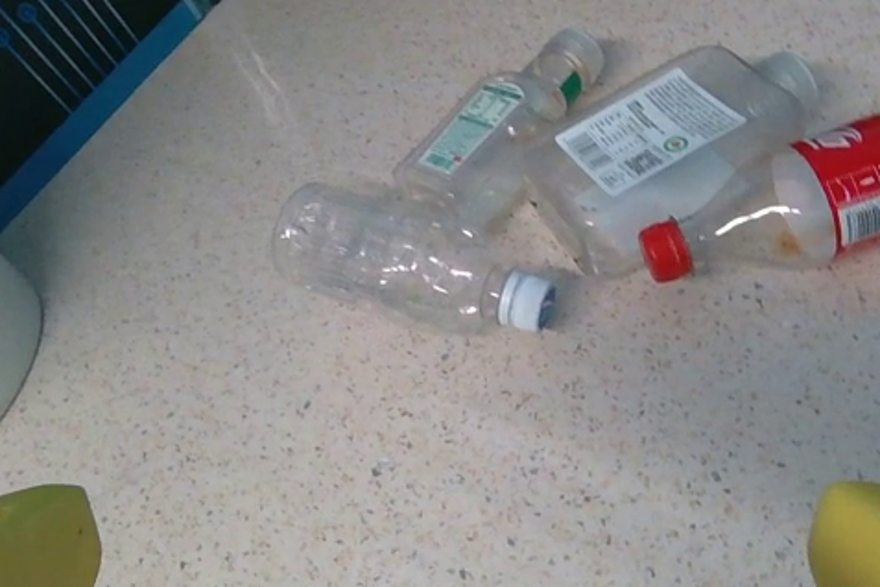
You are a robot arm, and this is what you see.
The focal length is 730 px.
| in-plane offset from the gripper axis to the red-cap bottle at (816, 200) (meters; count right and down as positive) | (+0.170, +0.051) |
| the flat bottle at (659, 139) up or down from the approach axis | down |
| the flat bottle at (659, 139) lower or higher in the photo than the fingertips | higher |
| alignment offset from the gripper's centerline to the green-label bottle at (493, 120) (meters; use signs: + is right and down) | (+0.028, +0.047) |
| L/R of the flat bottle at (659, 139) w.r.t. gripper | right |
